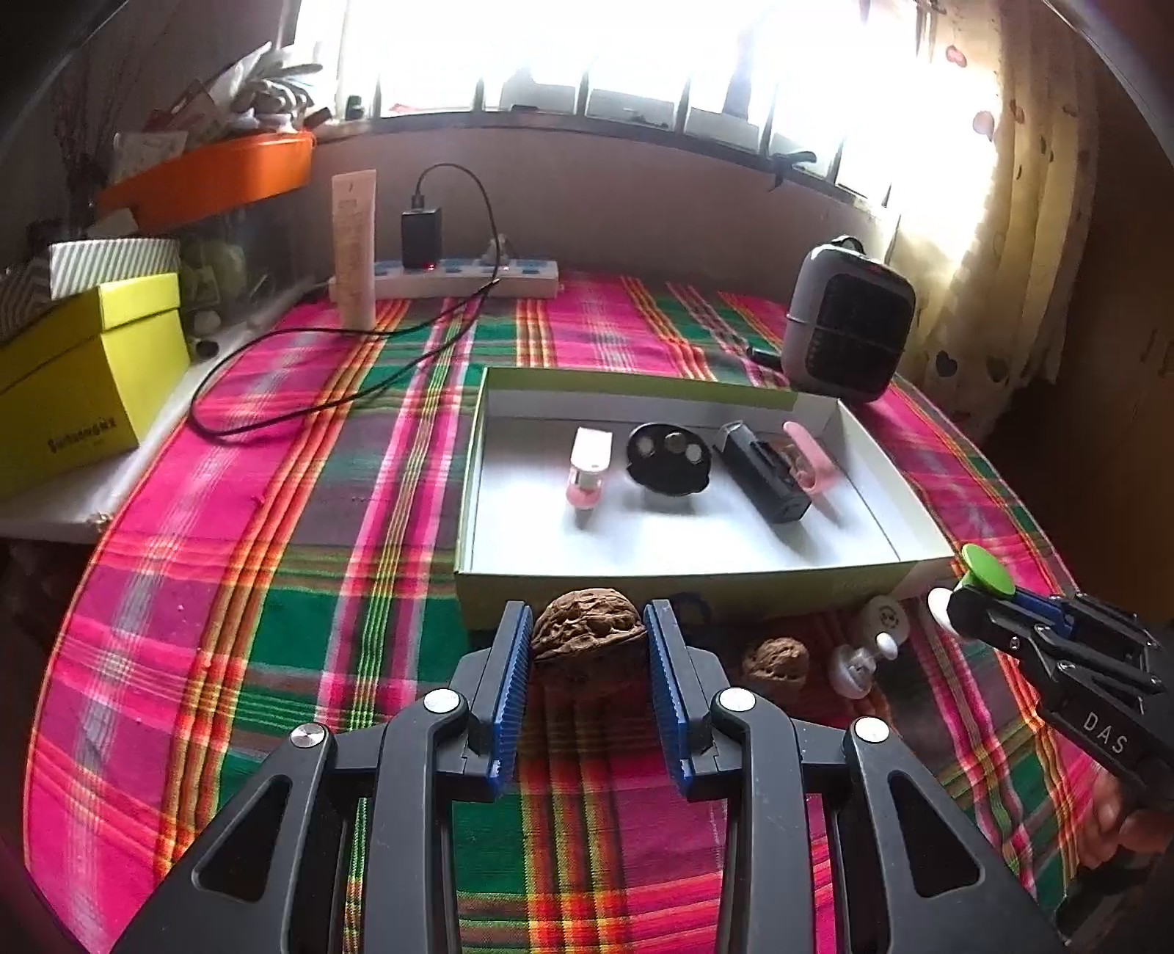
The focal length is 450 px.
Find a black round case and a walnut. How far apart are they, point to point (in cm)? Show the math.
Black round case: pixel (668, 459), depth: about 23.2 cm
Walnut: pixel (588, 635), depth: about 10.7 cm
Offset across the image: about 6.8 cm
Depth offset = 23.2 - 10.7 = 12.5 cm
Distance = sqrt(offset across the image^2 + depth offset^2) = sqrt(6.8^2 + 12.5^2) = 14.2 cm
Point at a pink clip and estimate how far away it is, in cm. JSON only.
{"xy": [588, 470], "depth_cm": 20.3}
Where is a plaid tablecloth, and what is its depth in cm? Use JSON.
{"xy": [294, 588], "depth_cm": 16.5}
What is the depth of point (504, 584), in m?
0.147
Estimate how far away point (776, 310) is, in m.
0.560
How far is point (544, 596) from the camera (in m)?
0.152
